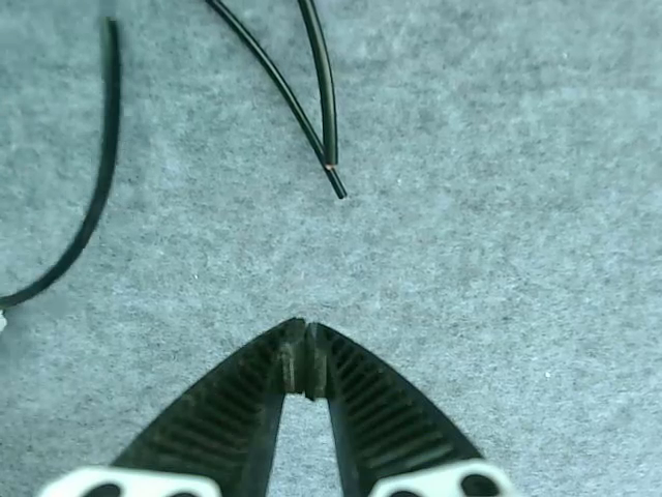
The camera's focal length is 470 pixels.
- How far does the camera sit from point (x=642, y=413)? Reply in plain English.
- Point (x=642, y=413) has a depth from the camera of 22 centimetres.
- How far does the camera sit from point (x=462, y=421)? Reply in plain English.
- Point (x=462, y=421) has a depth from the camera of 23 centimetres.
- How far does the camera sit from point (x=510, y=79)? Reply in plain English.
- Point (x=510, y=79) has a depth from the camera of 15 centimetres.
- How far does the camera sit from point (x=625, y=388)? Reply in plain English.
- Point (x=625, y=388) has a depth from the camera of 22 centimetres.
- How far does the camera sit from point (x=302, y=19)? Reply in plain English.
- Point (x=302, y=19) has a depth from the camera of 14 centimetres.
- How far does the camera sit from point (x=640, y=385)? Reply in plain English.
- Point (x=640, y=385) has a depth from the camera of 21 centimetres.
